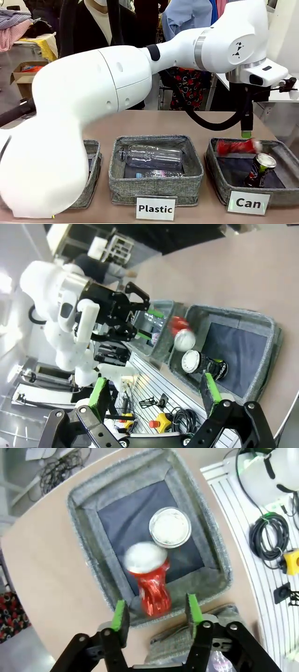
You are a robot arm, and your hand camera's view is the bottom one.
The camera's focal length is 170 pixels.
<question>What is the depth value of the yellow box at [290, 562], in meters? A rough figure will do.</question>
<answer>0.41 meters.</answer>
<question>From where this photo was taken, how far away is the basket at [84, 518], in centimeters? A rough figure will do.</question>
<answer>32 centimeters.</answer>
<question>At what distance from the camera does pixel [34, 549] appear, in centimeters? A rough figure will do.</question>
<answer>38 centimeters.</answer>
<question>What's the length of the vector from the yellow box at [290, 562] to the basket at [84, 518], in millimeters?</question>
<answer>597 millimeters.</answer>
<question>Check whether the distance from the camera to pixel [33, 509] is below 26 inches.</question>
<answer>Yes.</answer>
